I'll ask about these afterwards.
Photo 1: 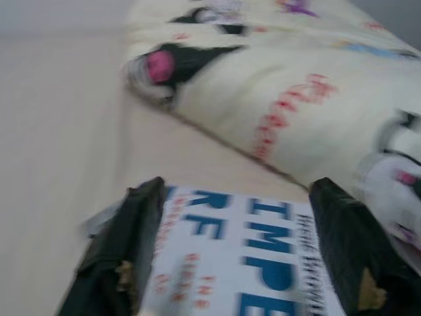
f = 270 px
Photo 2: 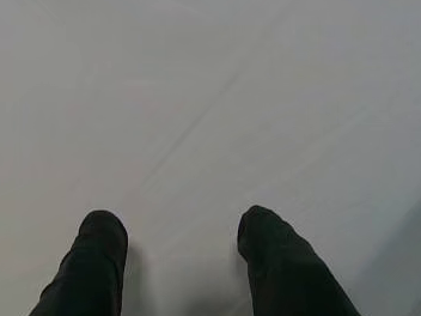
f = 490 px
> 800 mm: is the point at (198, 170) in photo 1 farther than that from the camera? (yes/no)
No.
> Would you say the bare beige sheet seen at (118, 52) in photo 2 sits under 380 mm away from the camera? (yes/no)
Yes.
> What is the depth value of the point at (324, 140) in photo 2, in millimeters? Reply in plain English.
160 mm, roughly.
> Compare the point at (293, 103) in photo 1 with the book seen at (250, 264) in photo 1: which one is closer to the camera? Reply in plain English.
I'd say the book seen at (250, 264) in photo 1.
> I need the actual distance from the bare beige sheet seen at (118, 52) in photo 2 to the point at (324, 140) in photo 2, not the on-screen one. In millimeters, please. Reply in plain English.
I get 83 mm.
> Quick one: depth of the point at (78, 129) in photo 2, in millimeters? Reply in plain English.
Close to 170 mm.
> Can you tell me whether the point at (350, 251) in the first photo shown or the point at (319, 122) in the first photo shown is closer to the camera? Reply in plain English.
Closer: the point at (350, 251) in the first photo shown
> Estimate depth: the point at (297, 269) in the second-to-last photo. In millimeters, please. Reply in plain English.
194 mm from the camera.
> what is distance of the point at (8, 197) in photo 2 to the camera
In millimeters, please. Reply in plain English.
Roughly 159 mm from the viewpoint.
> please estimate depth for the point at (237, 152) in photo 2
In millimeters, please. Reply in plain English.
About 161 mm from the camera.
